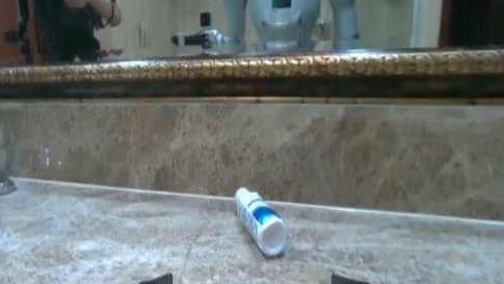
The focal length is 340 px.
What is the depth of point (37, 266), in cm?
40.3
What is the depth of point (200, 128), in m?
0.57
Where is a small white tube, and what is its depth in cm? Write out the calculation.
Location: (260, 220)
Endpoints: (246, 230), (273, 211)
Span in the image = sqrt((273 - 246)^2 + (230 - 211)^2) = 33 px
Physical span ≈ 4.2 cm
Depth = focal length * physical span / span in the image = 340 * 4.2 / 33 = 43.3 cm
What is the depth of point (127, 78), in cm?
59.1
